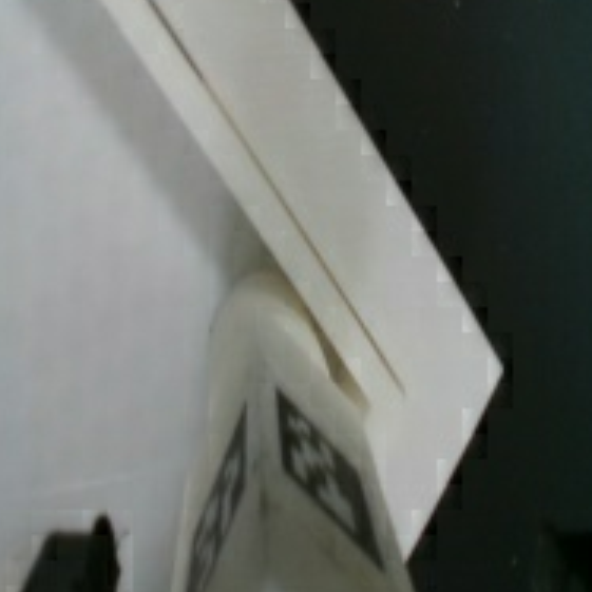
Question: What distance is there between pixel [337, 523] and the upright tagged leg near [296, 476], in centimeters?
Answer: Roughly 0.8 centimeters in a straight line.

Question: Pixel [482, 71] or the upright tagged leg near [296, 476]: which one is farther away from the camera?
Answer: It's pixel [482, 71].

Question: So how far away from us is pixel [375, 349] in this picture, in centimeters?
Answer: The depth is 13.2 centimeters.

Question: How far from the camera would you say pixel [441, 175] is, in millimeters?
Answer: Roughly 159 millimeters from the viewpoint.

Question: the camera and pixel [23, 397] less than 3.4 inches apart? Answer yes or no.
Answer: no

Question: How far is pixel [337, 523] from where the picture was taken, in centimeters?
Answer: 7.9 centimeters from the camera.

